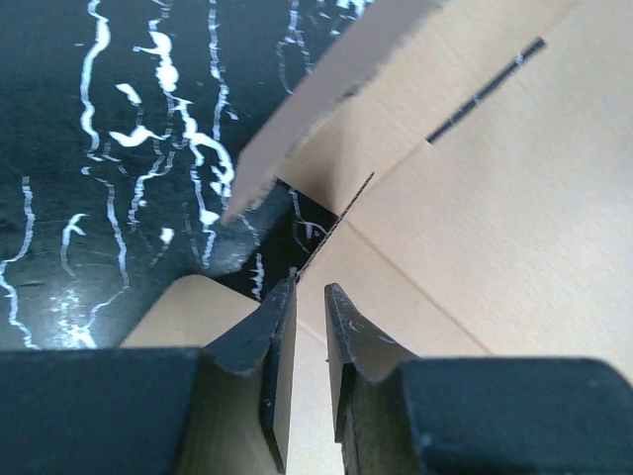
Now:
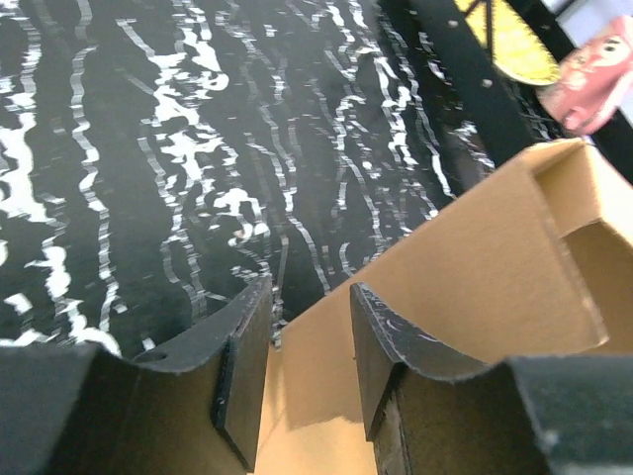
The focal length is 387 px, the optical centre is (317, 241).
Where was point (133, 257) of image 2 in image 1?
[244, 58]
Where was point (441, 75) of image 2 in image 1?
out of view
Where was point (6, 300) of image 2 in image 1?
[115, 89]
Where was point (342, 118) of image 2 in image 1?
out of view
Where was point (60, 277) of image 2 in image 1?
[168, 70]
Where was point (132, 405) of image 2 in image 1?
on the gripper
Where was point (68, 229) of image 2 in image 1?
[173, 12]
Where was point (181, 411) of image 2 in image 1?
on the gripper
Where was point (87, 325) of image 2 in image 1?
[198, 129]
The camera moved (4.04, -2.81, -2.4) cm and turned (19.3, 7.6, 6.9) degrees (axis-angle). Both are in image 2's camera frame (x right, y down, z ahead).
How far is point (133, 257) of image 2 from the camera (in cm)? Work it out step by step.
Match in image 1: (244, 58)
Lens distortion: small
With the camera's turn undone = (244, 58) rotated by (-19.3, -7.6, -6.9) degrees = (185, 209)
Shift in x = 185 - 133 = 52 px
Pixels from centre = 185 - 317 = -132 px
Depth = (focal length * move right - pixels from centre * move ahead) / shift = (387 * 4.04 - (-132) * (-2.4)) / 52 = (1563.48 - 316.8) / 52 = 1246.68 / 52 = 24.0 cm
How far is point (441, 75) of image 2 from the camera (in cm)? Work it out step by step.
Match in image 1: out of view, so can't triangulate
Depth by eye: about 48.4 cm
